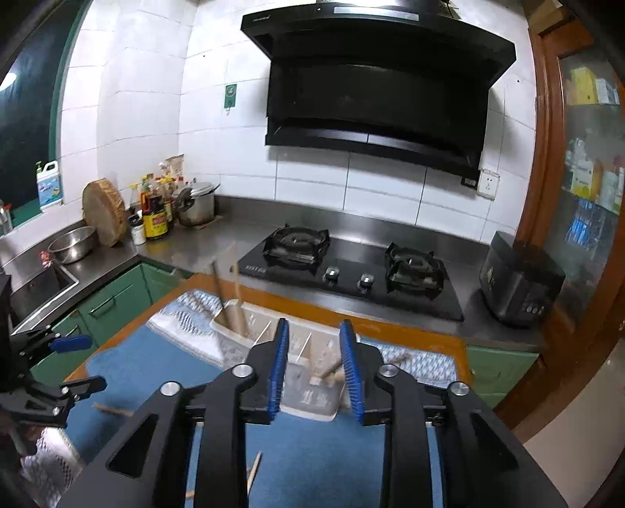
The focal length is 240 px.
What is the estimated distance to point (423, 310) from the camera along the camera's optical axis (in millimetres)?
637

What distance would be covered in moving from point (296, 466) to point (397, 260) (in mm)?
698

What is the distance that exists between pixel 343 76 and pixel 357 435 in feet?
3.478

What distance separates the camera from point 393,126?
746 mm

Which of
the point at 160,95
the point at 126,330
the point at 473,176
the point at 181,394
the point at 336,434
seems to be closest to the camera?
the point at 181,394

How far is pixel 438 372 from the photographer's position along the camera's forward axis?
402 millimetres

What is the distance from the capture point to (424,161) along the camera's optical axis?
0.793 meters

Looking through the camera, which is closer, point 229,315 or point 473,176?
point 229,315

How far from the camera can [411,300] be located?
67.7 cm

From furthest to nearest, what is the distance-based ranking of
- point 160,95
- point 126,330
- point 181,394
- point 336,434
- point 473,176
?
point 160,95 > point 473,176 > point 126,330 > point 336,434 > point 181,394

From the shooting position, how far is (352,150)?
2.831 ft

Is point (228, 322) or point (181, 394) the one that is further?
point (228, 322)

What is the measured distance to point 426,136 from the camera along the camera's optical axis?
0.748m

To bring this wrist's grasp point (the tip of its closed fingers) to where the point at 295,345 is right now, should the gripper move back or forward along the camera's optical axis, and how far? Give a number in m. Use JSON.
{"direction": "forward", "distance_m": 0.208}

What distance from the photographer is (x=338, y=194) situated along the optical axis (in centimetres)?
101.9

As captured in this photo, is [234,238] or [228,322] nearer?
[228,322]

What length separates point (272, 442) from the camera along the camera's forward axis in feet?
0.920

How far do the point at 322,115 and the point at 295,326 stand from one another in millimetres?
821

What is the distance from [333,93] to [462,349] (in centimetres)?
94.9

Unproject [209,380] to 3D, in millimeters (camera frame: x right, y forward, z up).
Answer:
(-181, 363, -202)

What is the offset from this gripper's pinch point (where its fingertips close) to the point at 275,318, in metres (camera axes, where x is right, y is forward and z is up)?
(-0.052, 0.205, -0.038)

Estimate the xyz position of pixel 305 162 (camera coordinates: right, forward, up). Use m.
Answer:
(-0.028, 0.996, 0.457)

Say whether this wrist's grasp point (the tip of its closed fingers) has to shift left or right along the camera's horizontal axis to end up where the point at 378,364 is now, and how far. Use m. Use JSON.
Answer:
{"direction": "right", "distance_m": 0.025}

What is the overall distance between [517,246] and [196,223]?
4.371ft

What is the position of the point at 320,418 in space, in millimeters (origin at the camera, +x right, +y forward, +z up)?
(14, 322, -238)

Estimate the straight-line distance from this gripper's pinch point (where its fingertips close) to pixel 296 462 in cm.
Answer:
27.0

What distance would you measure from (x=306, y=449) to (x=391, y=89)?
3.441 ft
